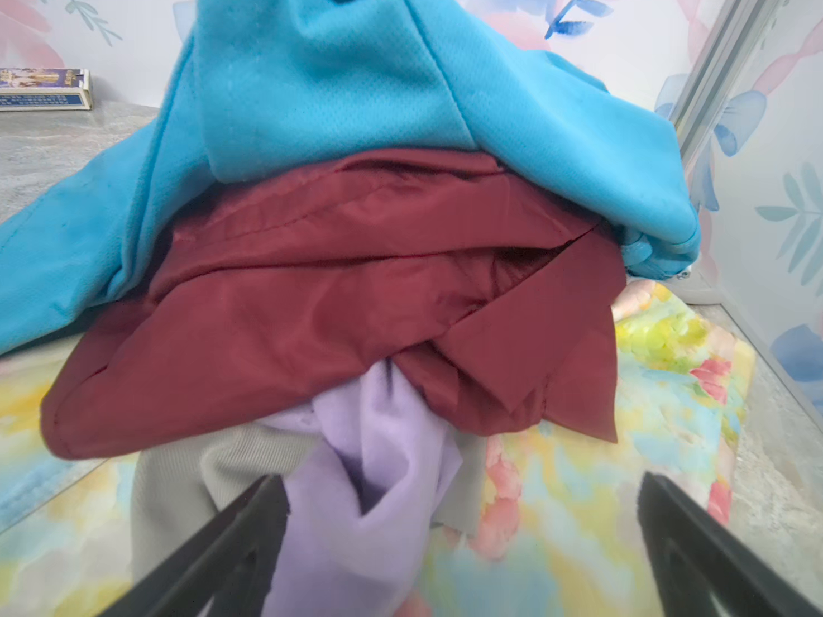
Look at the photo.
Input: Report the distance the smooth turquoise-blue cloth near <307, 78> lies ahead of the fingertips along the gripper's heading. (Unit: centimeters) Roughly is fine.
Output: approximately 6 centimeters
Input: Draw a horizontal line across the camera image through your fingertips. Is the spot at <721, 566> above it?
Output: no
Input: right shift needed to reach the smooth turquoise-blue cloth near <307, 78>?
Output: no
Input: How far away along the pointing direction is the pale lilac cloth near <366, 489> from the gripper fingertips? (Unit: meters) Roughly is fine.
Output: approximately 0.01 meters
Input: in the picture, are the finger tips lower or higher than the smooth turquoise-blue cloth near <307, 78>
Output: lower
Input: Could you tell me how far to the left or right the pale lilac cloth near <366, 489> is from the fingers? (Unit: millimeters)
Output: left 26 millimeters
